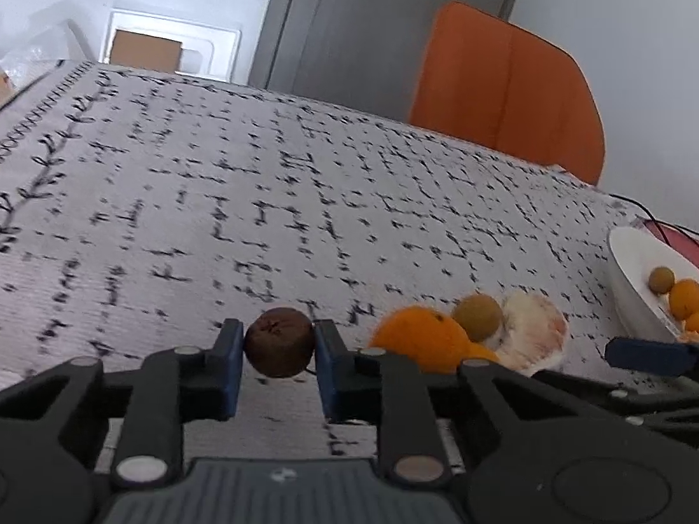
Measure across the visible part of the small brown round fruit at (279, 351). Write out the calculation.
True span ≈ 2.1 cm
Edge pixels: (279, 307), (279, 378)
Apparent span = 378 - 307 = 71 px
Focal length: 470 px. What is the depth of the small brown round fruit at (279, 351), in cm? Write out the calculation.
Depth = focal length * true span / apparent span = 470 * 2.1 / 71 = 13.9 cm
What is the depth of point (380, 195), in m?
0.328
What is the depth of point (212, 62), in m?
1.584
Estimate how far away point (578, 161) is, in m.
0.779
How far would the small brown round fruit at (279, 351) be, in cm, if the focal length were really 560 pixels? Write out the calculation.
Depth = focal length * true span / apparent span = 560 * 2.1 / 71 = 16.6 cm
